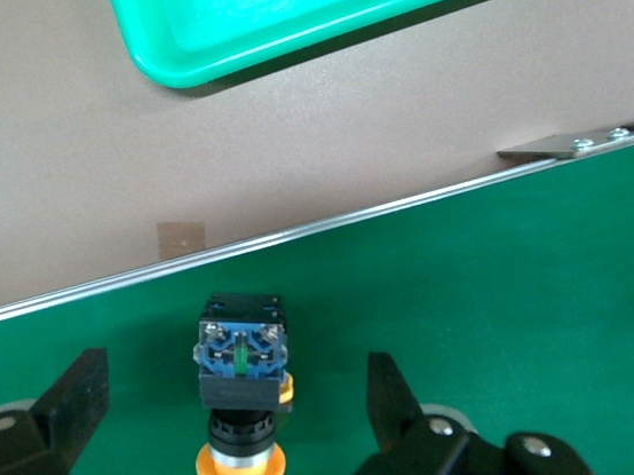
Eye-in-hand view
Please find the distance between the yellow button at column 243, row 378 and the gripper's fingertips. Give it in centimetres.
Approximately 1.5cm
